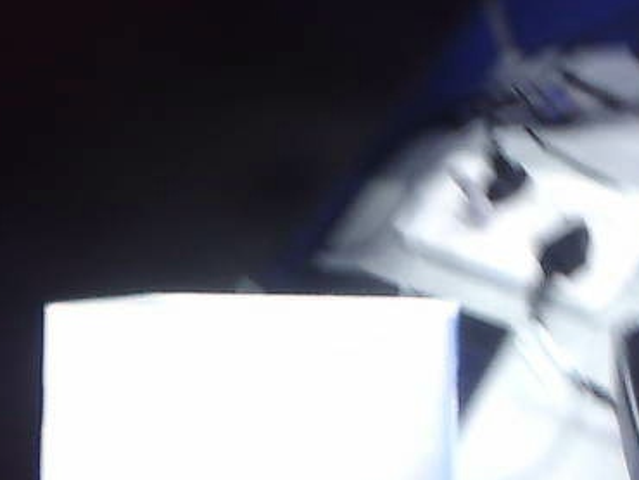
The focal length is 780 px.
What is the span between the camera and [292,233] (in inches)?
18.33

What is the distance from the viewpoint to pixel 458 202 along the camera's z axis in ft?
1.98

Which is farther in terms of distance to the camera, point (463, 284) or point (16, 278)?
point (463, 284)

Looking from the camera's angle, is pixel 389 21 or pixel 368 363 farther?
pixel 389 21

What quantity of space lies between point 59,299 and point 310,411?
0.973ft

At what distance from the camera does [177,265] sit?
0.40 m

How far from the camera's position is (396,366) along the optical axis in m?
0.08

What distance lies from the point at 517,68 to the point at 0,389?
2.200 ft

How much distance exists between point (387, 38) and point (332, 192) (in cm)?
10.5

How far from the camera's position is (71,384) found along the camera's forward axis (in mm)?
83

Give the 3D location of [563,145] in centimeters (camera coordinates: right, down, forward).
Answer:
(19.8, -7.6, 63.1)

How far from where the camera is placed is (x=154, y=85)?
0.37 metres

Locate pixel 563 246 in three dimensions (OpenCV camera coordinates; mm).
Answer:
(156, 4, 496)

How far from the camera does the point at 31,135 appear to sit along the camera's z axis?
1.082 ft

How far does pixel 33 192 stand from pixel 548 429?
30.9 centimetres

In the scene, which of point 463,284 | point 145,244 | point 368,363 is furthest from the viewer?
point 463,284

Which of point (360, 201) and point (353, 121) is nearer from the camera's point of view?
point (353, 121)

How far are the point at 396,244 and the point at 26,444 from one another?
34.6 cm

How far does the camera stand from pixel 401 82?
20.36 inches

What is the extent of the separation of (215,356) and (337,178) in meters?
0.41

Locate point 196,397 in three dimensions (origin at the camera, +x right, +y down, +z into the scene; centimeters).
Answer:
(-1.3, 1.7, 8.2)

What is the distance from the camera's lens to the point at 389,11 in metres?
0.49

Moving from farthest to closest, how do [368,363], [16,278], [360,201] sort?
[360,201] > [16,278] > [368,363]
